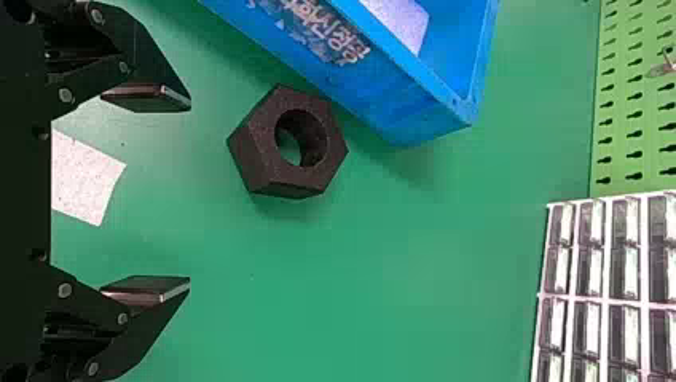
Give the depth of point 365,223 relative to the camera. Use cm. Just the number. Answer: 37.4
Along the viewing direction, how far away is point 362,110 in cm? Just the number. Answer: 36.6
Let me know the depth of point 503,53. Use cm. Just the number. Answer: 59.3
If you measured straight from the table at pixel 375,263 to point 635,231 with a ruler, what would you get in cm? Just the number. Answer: 38.7
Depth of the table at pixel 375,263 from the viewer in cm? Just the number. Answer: 37.4
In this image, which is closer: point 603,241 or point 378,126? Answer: point 378,126
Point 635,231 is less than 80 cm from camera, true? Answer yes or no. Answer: yes
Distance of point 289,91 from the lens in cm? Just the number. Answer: 28.5
